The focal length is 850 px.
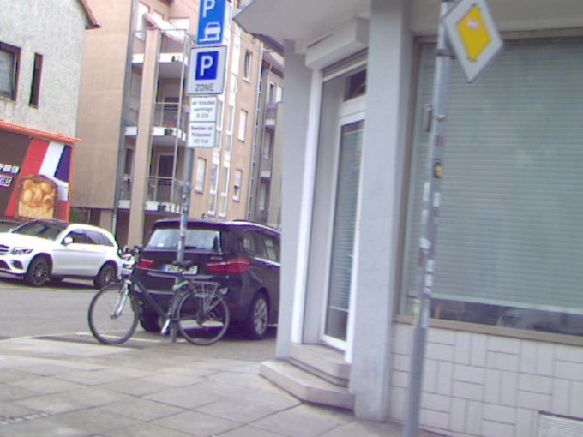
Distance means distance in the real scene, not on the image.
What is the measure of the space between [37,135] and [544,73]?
2140cm

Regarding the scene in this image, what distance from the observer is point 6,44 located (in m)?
24.3

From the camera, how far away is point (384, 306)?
655 centimetres

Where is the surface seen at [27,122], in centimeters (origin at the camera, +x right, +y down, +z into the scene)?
(-789, -273, 2509)

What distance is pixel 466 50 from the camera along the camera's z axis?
4634 mm

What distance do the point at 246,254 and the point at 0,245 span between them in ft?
35.1

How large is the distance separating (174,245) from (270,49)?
13.1 ft

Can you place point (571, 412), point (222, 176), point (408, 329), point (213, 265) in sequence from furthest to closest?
point (222, 176)
point (213, 265)
point (408, 329)
point (571, 412)

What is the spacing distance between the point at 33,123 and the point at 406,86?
815 inches

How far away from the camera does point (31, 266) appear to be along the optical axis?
19.9m

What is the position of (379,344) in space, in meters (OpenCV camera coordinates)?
(0.68, 0.94, 6.56)

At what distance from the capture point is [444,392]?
6336 millimetres

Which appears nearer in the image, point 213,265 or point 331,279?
point 331,279

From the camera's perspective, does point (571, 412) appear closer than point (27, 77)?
Yes

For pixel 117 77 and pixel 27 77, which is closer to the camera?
pixel 27 77

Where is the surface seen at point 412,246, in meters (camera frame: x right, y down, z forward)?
(0.95, 0.21, 6.65)

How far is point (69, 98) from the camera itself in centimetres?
2656

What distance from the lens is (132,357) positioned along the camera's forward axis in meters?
8.78

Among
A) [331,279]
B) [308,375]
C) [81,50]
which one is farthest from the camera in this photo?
[81,50]

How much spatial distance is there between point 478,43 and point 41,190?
74.2ft

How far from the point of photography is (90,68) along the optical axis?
3275cm

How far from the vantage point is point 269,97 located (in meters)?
46.1

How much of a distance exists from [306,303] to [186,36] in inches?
967
